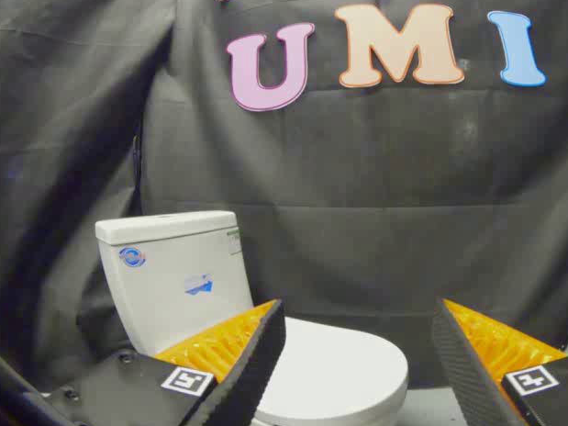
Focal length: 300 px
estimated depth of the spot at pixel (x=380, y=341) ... 19.1 in
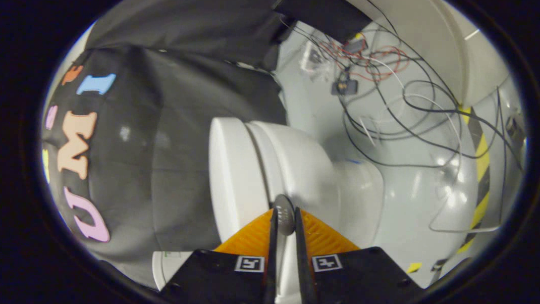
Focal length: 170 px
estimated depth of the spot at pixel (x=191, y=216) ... 23.6 in
